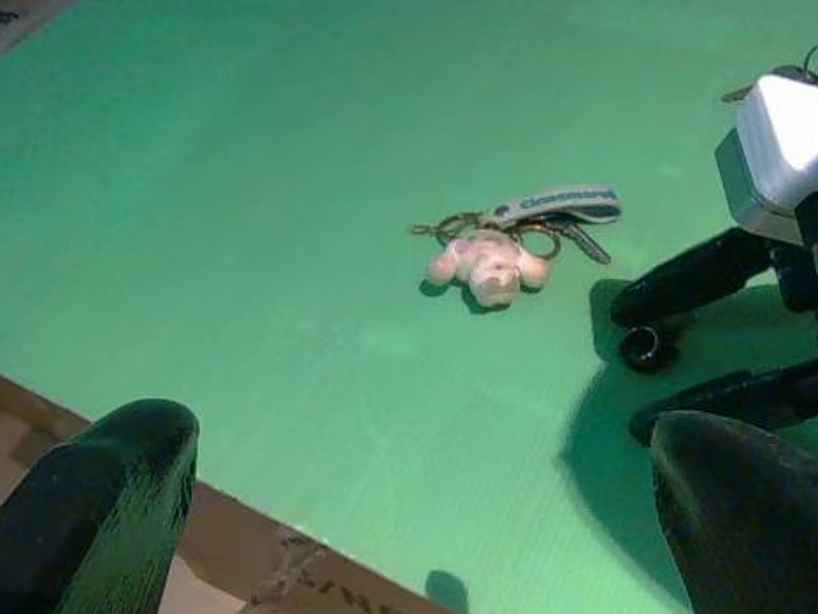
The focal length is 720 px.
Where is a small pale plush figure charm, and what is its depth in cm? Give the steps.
Position in the image: (485, 258)
Opposite edges: (444, 247), (536, 288)
Size in the image = √((536 − 444)² + (288 − 247)²) = 101 px
Physical size ≈ 4.5 cm
Depth = focal length × physical size ÷ size in the image = 720 × 4.5 ÷ 101 = 32.1 cm
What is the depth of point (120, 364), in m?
0.316
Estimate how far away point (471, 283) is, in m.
0.315
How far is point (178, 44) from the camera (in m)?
0.461
